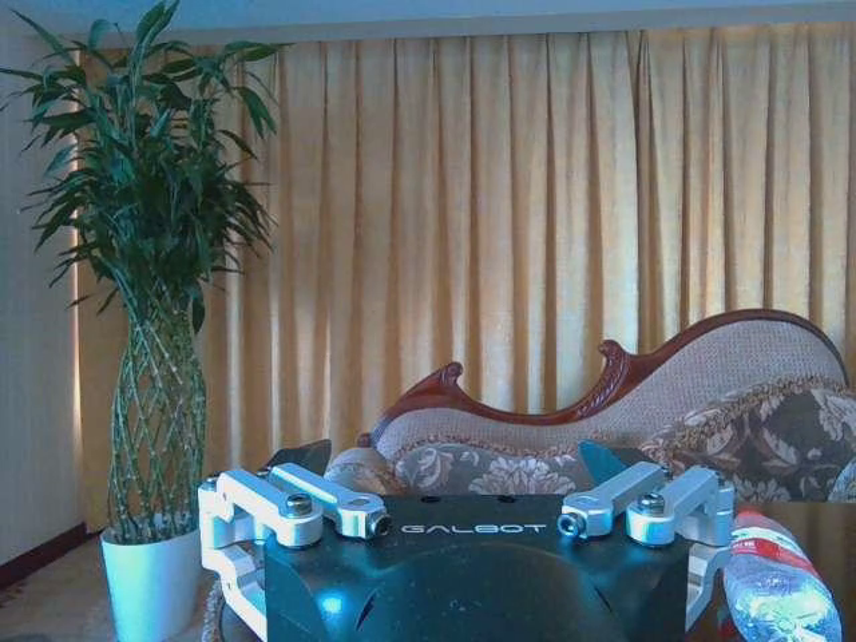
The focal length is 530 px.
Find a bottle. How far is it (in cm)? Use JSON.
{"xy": [780, 601], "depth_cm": 37.8}
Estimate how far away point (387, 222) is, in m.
2.436
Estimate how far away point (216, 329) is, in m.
2.478
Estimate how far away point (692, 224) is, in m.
2.391
